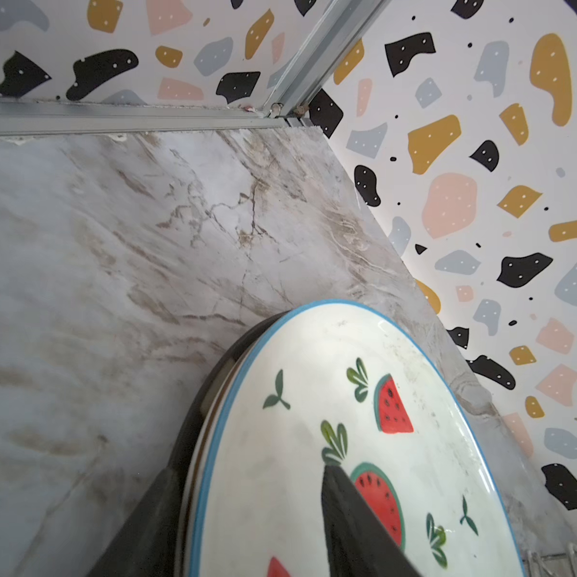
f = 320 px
The photo places the plate at (337,393) at a depth of 0.16 m.
The TCP must translate sideways to align with the plate at (337,393), by 0.04 m to the right.
